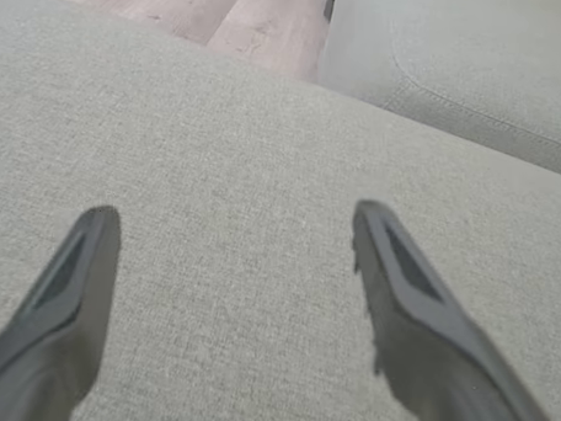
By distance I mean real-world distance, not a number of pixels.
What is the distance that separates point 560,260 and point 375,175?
0.12m

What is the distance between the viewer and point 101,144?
310 mm

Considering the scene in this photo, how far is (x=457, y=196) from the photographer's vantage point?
0.39 meters

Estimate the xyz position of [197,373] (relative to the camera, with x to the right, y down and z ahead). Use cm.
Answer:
(-3.1, 6.0, 22.5)

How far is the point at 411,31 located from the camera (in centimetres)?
80.7

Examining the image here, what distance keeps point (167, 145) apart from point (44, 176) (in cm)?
7.4

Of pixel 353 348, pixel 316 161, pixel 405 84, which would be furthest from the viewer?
pixel 405 84

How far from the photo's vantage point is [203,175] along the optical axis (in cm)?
31.6

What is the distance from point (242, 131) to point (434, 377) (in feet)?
1.00

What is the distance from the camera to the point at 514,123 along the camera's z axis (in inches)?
27.26

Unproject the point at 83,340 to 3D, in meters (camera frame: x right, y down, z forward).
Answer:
(-0.027, 0.018, 0.081)

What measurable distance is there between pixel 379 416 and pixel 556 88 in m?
0.64

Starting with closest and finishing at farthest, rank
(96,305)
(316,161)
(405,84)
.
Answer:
(96,305) < (316,161) < (405,84)

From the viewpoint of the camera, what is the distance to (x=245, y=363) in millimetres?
235

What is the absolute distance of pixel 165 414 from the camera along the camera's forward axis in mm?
210

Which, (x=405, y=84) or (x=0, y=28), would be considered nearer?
(x=0, y=28)

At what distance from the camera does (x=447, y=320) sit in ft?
0.26

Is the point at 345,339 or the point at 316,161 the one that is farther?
the point at 316,161

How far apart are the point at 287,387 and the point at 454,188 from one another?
215 millimetres

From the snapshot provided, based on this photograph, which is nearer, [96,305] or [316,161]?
[96,305]

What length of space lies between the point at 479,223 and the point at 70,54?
0.28m

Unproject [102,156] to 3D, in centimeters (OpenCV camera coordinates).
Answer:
(-9.2, -2.8, 30.3)

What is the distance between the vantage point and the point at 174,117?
356mm
